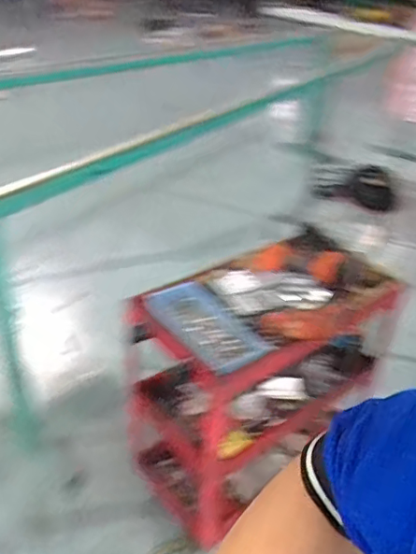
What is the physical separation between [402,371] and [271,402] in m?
0.828

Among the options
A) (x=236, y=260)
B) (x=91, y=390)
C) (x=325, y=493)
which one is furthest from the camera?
(x=91, y=390)

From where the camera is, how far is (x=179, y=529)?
1.523 meters

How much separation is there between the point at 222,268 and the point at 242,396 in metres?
0.360

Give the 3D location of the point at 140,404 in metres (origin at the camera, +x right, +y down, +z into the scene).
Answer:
(-0.178, 0.341, 1.483)

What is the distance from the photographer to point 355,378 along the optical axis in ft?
5.180

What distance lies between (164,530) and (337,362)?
2.206 feet

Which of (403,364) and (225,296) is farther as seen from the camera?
(403,364)

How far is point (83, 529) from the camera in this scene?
5.016 ft

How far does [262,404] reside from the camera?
4.828 ft

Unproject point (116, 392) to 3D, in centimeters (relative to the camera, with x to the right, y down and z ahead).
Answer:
(-29.8, 38.2, 182.7)

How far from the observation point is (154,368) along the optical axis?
5.981 feet

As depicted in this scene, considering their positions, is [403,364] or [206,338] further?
[403,364]

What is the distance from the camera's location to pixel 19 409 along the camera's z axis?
70.36 inches

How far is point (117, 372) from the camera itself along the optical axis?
5.973 feet

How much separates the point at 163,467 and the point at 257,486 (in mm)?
270

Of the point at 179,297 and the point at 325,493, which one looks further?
the point at 179,297

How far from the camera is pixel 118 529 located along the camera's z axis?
5.040 feet

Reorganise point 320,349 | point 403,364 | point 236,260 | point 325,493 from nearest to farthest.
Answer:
point 325,493, point 236,260, point 320,349, point 403,364

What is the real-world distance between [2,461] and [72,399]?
0.276 meters

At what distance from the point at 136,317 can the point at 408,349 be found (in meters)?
1.503

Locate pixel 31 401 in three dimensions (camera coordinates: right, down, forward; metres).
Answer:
(-0.566, 0.402, 1.809)

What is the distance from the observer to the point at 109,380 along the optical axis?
1825 millimetres
